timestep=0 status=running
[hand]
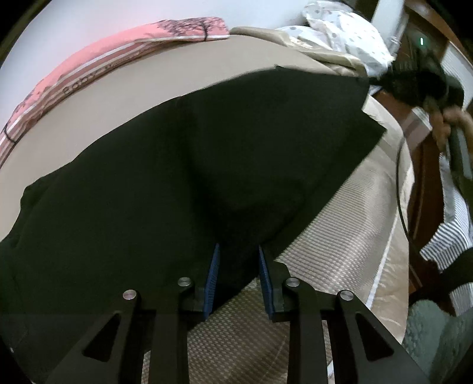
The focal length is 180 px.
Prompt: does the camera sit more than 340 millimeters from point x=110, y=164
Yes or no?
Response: no

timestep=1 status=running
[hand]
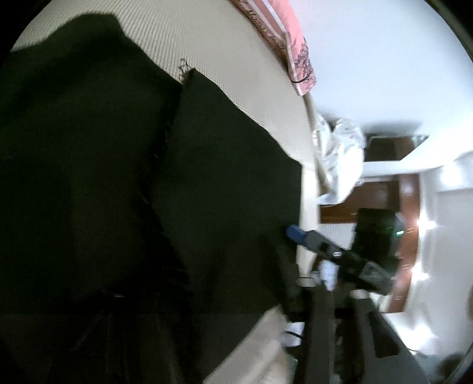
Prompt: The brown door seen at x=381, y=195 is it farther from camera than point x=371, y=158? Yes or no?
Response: yes

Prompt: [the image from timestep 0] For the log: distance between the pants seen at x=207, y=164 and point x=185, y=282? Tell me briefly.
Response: Close to 97 millimeters.

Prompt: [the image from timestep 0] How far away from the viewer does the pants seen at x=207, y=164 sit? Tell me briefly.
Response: Somewhere near 146 millimeters.

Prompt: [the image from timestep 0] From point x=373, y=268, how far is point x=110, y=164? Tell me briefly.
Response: Roughly 259 millimeters in a straight line.

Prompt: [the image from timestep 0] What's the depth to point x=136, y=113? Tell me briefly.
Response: 197 millimeters from the camera.

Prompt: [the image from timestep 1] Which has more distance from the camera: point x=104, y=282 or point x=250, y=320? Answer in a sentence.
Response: Point x=250, y=320 sits farther back.

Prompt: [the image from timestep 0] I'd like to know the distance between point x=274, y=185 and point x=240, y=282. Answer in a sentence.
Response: It's about 80 millimeters.

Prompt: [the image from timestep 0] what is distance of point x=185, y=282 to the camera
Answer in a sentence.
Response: That's 76 millimeters.

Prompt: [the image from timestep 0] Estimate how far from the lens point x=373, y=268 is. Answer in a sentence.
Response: It's 119 millimeters away.

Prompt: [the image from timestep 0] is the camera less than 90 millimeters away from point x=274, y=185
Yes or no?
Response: no

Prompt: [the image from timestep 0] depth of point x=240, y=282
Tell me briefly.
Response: 113 millimeters or so.

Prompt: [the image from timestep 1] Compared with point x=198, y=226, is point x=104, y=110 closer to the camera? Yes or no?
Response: yes

